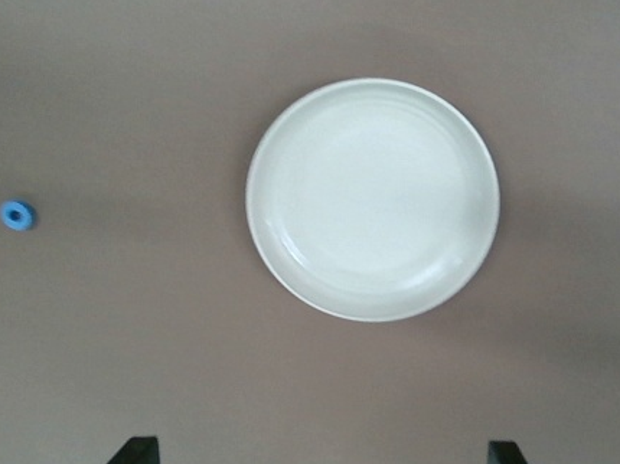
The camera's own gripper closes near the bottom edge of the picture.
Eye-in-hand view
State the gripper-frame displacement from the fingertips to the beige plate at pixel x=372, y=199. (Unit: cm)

2.0 to the right, 6.6 up, 30.6 forward

